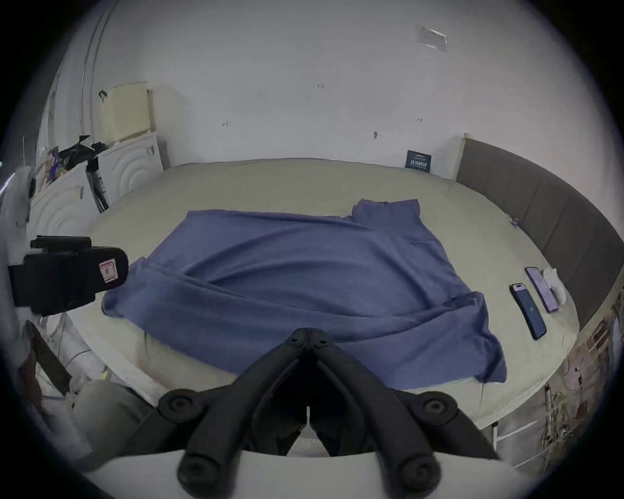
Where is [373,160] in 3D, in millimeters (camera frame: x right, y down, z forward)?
(384, -562, 1033)

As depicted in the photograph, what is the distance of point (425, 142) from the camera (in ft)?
2.939

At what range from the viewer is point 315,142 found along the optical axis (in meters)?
1.010

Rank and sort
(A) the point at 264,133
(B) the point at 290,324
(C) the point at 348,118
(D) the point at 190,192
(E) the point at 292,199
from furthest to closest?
1. (A) the point at 264,133
2. (C) the point at 348,118
3. (D) the point at 190,192
4. (E) the point at 292,199
5. (B) the point at 290,324

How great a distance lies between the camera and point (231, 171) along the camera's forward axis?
0.824 metres

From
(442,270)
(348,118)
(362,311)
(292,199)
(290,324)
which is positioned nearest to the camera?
(290,324)

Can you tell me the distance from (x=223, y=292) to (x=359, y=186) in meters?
0.572

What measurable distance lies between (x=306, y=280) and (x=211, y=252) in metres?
0.189

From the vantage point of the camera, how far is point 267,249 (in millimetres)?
322

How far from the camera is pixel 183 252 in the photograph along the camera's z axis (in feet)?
1.040

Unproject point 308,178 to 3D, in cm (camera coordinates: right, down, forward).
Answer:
(-1.5, -28.3, 69.6)

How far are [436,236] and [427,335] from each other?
0.292 m

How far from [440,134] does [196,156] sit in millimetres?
1729

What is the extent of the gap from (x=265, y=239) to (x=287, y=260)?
79mm

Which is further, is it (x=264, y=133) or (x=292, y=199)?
(x=264, y=133)

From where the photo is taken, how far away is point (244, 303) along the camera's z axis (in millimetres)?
231

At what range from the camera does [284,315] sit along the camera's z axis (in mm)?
220

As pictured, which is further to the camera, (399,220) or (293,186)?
(293,186)

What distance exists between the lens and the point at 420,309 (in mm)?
236

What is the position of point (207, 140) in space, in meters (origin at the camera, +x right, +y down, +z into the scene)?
(-0.757, -0.790, 1.046)

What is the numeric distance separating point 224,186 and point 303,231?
0.466 m

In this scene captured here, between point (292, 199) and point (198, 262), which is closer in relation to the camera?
point (198, 262)

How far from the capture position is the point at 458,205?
54.8cm
